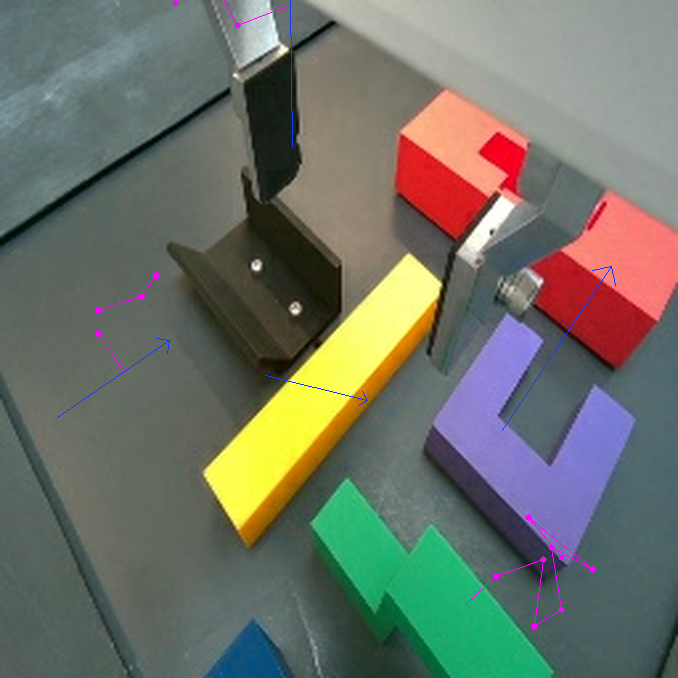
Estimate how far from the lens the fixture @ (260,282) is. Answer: Around 36.0cm.
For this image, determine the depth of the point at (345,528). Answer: Roughly 23.4cm from the viewpoint.
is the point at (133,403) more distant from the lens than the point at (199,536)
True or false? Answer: True
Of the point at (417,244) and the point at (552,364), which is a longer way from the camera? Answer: Farther: the point at (417,244)
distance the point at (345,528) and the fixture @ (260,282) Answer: It's about 18.6cm.
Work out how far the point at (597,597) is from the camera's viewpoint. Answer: Maybe 25.9cm.
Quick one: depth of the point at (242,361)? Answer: Estimated at 33.4cm.
